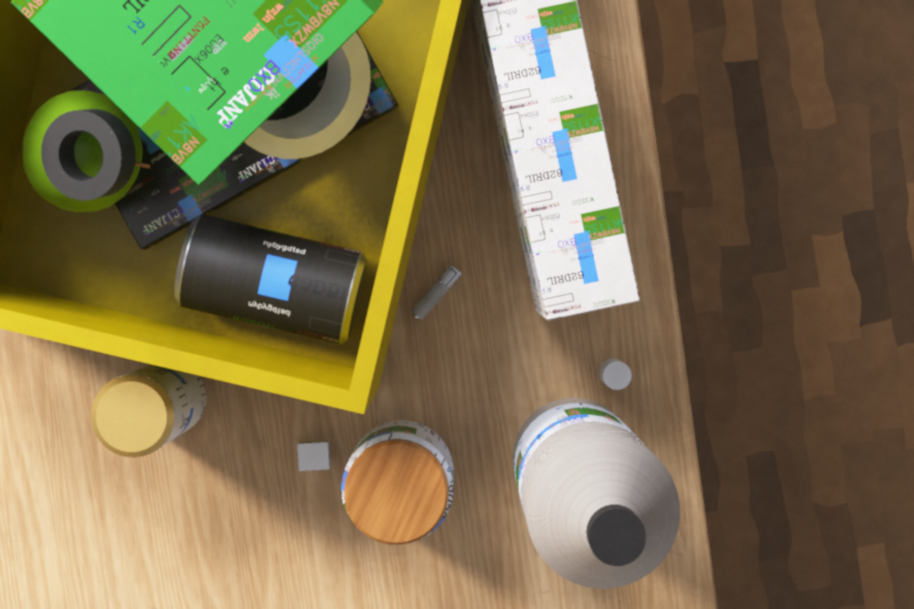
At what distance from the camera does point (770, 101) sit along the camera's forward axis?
1.896 metres

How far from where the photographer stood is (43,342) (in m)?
1.121

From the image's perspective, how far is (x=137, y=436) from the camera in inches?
38.91

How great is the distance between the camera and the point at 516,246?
44.02 inches

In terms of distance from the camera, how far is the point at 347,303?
3.447 feet

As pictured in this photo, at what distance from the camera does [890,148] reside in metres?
1.898

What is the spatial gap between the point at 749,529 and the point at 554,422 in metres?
0.978

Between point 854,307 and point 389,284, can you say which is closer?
point 389,284

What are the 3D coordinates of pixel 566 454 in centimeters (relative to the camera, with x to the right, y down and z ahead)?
(6.2, 8.5, 88.3)

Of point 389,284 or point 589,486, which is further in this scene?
point 389,284

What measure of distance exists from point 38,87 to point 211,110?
210 millimetres

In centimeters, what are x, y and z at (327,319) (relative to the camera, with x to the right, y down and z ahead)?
(-8.7, 1.0, 105.5)

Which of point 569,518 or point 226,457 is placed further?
point 226,457

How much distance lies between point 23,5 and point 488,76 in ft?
1.021

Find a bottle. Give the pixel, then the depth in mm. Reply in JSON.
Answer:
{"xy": [593, 495], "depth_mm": 844}

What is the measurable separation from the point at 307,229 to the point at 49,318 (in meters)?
0.220

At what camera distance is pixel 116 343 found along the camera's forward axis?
0.950 m

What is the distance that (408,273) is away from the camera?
1.119 m
